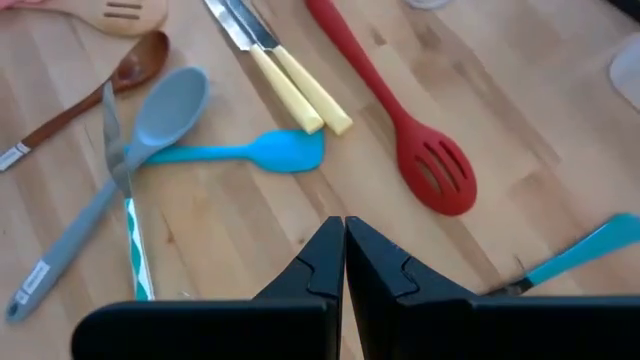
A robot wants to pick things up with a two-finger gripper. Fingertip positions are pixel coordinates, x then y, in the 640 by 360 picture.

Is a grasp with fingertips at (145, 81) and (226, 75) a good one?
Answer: No

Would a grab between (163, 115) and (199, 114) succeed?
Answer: No

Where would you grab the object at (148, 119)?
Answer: [[101, 152], [156, 184]]

